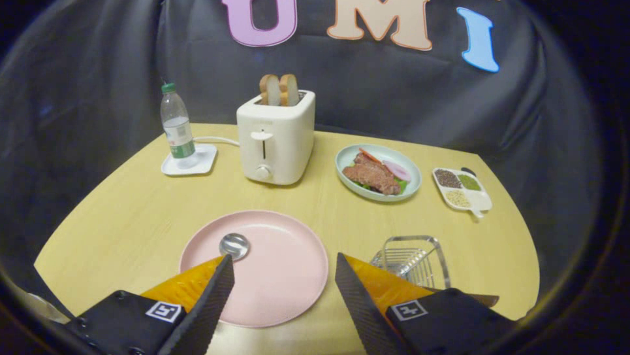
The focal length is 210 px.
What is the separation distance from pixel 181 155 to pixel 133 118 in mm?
543

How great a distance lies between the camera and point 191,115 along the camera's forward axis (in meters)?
0.744

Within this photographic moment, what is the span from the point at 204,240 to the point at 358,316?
0.271m

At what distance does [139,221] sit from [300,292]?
336 millimetres

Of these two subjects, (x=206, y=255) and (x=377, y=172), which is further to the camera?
(x=377, y=172)

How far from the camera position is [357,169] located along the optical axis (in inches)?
17.66

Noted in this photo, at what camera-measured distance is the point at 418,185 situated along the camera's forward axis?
42.2cm

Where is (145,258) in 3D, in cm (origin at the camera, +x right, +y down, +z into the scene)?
(-27.3, 15.8, 24.6)

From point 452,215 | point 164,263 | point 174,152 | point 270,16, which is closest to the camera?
point 164,263

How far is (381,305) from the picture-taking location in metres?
0.079

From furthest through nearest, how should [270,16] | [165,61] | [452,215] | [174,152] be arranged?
[165,61] > [270,16] > [174,152] > [452,215]

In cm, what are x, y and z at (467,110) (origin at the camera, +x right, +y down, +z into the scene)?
(54.5, -26.3, 57.4)

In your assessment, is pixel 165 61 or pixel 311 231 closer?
pixel 311 231

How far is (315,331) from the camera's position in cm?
20.1

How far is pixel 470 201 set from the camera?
15.36 inches

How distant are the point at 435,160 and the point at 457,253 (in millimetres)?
354

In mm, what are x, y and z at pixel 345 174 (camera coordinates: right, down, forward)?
(64, -6, 443)

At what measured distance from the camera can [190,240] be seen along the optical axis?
0.257 m

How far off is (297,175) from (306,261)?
7.89 inches

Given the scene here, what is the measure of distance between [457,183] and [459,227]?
14.5 centimetres

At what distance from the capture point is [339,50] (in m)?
0.545

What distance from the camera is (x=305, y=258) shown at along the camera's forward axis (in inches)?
11.35

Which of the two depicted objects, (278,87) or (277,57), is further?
(277,57)
